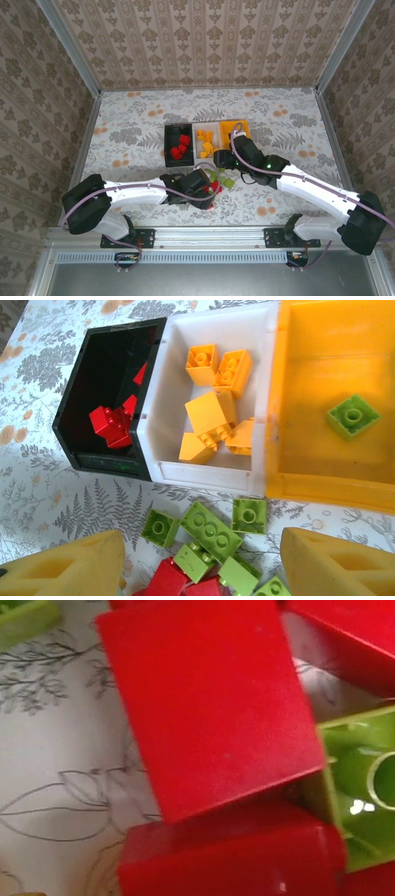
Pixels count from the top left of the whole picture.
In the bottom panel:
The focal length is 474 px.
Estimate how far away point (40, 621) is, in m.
0.096
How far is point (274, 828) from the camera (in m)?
0.087
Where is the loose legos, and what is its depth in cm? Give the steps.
Pixel: (205, 690)
Edge pixels: (128, 719), (292, 664)
Size in pixels = √((292 − 128)² + (719 − 664)²) = 173 px
Actual size ≈ 3.0 cm
Distance = focal length × actual size / size in pixels = 474 × 3.0 / 173 = 8.2 cm
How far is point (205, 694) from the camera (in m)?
0.083
